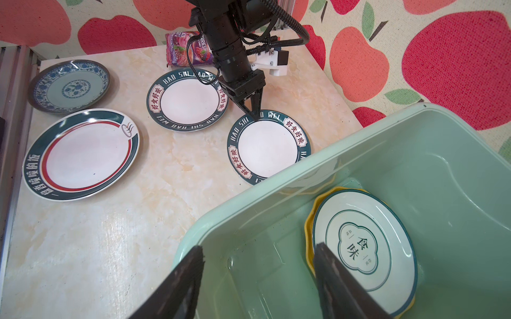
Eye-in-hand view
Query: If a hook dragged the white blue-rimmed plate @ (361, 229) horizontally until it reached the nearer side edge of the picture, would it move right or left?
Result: Right
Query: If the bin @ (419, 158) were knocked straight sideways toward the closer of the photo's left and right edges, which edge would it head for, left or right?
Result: Right
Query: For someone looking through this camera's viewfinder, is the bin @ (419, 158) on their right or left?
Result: Right
